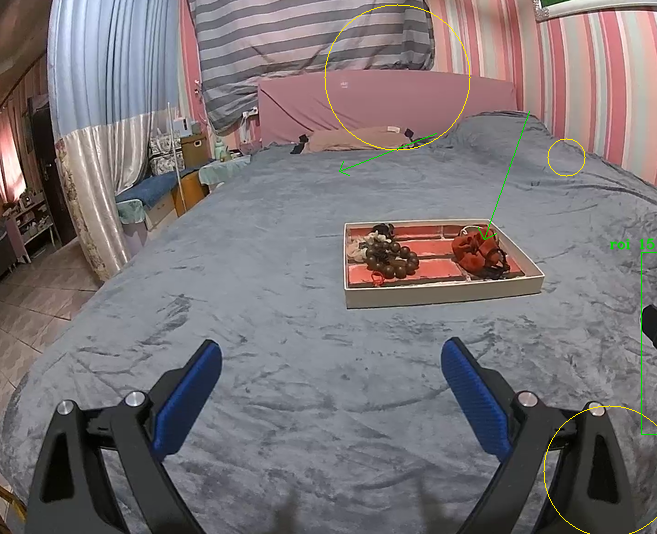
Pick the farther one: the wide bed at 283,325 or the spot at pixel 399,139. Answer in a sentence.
Comparing how far the wide bed at 283,325 and the spot at pixel 399,139 are from the camera, the farther is the spot at pixel 399,139.
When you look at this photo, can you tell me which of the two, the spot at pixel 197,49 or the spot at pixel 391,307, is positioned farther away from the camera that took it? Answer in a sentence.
Comparing the spot at pixel 197,49 with the spot at pixel 391,307, the object at greater depth is the spot at pixel 197,49.
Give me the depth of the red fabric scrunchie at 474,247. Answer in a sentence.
From the viewpoint of this photo, the red fabric scrunchie at 474,247 is 17.6 inches away.
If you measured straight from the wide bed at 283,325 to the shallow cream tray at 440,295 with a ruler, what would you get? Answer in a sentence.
Between the wide bed at 283,325 and the shallow cream tray at 440,295, the distance is 8.8 inches.
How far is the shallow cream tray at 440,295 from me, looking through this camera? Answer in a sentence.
In this image, the depth of the shallow cream tray at 440,295 is roughly 15.0 inches.
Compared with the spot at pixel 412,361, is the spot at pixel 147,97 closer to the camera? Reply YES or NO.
NO.
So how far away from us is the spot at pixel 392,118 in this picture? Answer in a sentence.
From the lens, the spot at pixel 392,118 is about 69.1 inches away.
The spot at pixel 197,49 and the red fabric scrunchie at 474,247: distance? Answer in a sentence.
From the spot at pixel 197,49 to the red fabric scrunchie at 474,247 it is 94.9 inches.
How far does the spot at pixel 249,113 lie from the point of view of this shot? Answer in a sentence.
In this image, the depth of the spot at pixel 249,113 is roughly 73.1 inches.
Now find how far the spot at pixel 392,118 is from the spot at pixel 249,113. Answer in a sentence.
The Euclidean distance from the spot at pixel 249,113 to the spot at pixel 392,118 measures 41.6 inches.
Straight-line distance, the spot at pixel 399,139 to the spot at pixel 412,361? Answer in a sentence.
distance from the spot at pixel 399,139 to the spot at pixel 412,361 is roughly 66.0 inches
